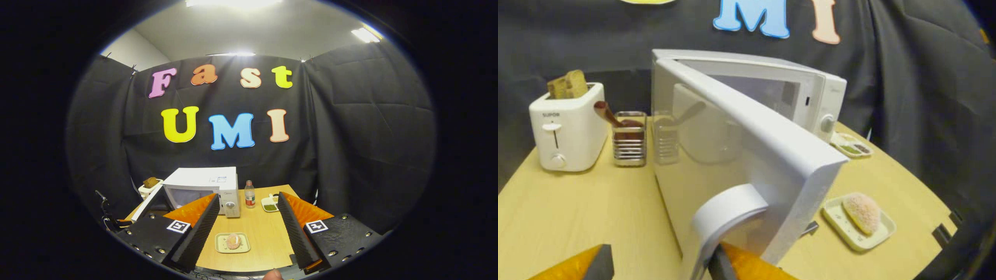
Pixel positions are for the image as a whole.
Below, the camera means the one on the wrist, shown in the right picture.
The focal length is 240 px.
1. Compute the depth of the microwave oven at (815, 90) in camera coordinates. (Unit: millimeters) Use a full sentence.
The depth of the microwave oven at (815, 90) is 536 mm.
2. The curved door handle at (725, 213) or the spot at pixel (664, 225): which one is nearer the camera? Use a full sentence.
In the comparison between the curved door handle at (725, 213) and the spot at pixel (664, 225), the closer to the camera is the curved door handle at (725, 213).
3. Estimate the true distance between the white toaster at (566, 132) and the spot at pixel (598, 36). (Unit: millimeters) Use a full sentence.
The direct distance between the white toaster at (566, 132) and the spot at pixel (598, 36) works out to 495 mm.
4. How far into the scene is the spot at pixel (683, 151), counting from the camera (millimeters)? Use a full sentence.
In this image, the depth of the spot at pixel (683, 151) is roughly 244 mm.
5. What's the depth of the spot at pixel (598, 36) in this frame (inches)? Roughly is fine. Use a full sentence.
The distance between the lens and the spot at pixel (598, 36) is 24 in.
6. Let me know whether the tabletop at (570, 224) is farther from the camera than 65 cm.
no
